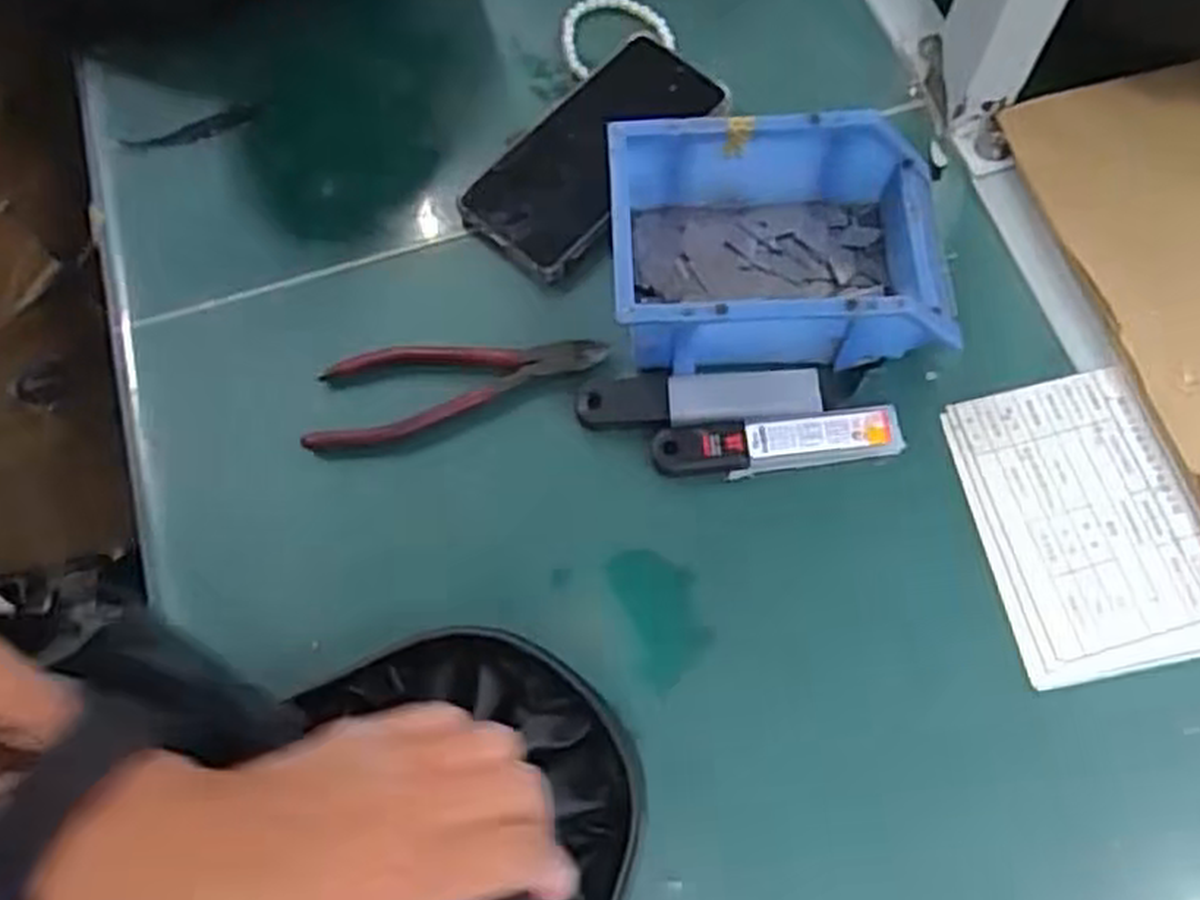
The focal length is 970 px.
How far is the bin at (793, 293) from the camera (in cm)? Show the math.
Opposite edges: (612, 241), (941, 241)
Real size across the line of sight ≈ 17.3 cm
Apparent size = 941 - 612 = 329 px
Distance from the camera = focal length * real size / apparent size = 970 * 17.3 / 329 = 51.0 cm
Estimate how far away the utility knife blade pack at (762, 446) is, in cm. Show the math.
Opposite edges: (652, 459), (901, 432)
Real size across the line of sight ≈ 13.0 cm
Apparent size = sqrt((901 - 652)^2 + (459 - 432)^2) = 250 px
Distance from the camera = focal length * real size / apparent size = 970 * 13.0 / 250 = 50.4 cm
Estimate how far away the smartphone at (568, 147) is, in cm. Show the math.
Opposite edges: (497, 252), (688, 63)
Real size across the line of sight ≈ 15.6 cm
Apparent size = sqrt((688 - 497)^2 + (252 - 63)^2) = 269 px
Distance from the camera = focal length * real size / apparent size = 970 * 15.6 / 269 = 56.3 cm
